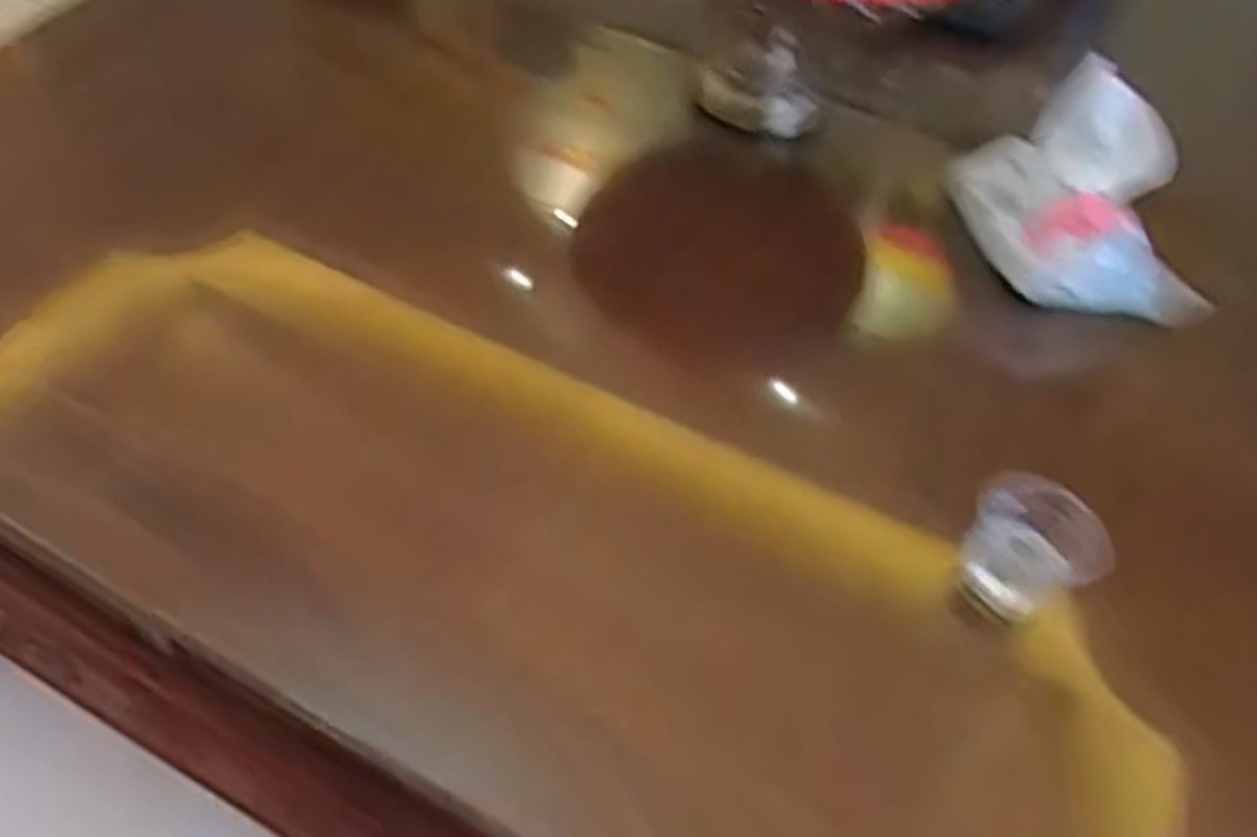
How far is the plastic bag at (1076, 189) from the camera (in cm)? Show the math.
Edges: (1041, 110), (1207, 315)
True span ≈ 18.1 cm
Span in the image = √((1207 − 1041)² + (315 − 110)²) = 264 px
Focal length ≈ 1060 px
Distance from the camera = focal length × true span ÷ span in the image = 1060 × 18.1 ÷ 264 = 72.7 cm
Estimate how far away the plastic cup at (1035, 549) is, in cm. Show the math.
Edges: (959, 549), (1113, 550)
True span ≈ 8.4 cm
Span in the image = √((1113 − 959)² + (550 − 549)²) = 154 px
Distance from the camera = focal length × true span ÷ span in the image = 1060 × 8.4 ÷ 154 = 57.8 cm
